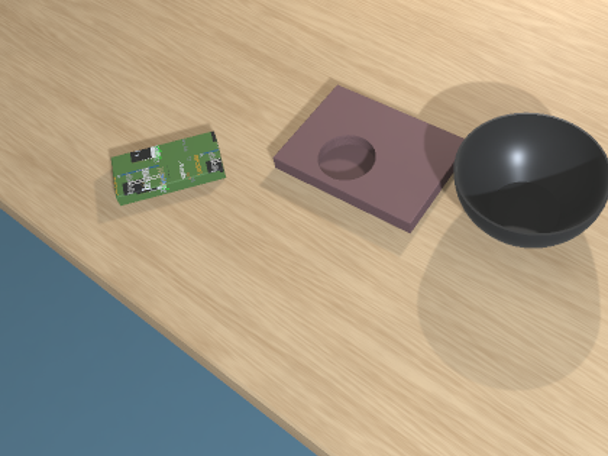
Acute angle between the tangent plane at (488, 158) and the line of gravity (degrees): 35
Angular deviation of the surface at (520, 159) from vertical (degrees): 43
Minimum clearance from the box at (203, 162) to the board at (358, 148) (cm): 3.9
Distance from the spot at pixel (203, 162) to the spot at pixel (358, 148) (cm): 12.2
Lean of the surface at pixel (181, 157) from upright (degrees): 90
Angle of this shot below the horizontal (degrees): 55
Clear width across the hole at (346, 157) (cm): 4.5
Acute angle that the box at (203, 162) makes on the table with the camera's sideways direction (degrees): 14
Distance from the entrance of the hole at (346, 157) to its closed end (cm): 1.2
